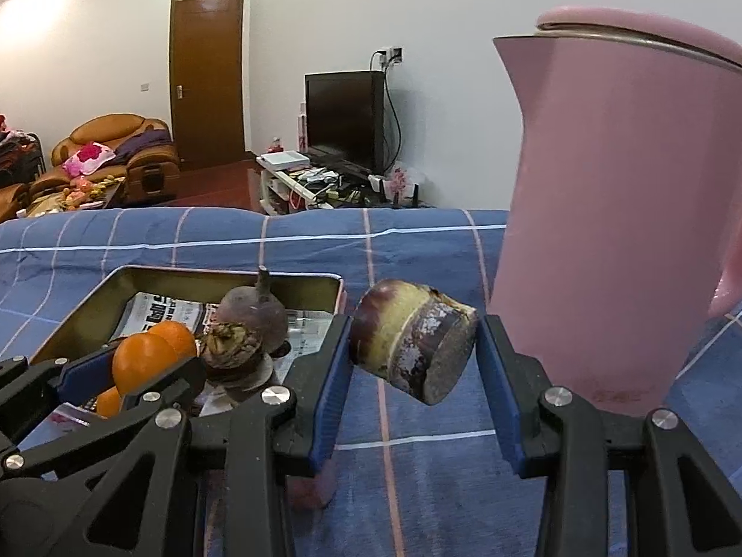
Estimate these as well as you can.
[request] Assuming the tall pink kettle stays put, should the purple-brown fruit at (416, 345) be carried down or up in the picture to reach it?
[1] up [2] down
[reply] 1
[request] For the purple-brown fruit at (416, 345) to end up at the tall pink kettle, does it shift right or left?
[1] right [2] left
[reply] 1
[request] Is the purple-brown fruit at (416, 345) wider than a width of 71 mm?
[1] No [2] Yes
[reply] 1
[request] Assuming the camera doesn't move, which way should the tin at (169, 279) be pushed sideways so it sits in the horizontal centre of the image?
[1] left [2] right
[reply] 2
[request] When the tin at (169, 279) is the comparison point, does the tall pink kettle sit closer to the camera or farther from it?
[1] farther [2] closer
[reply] 2
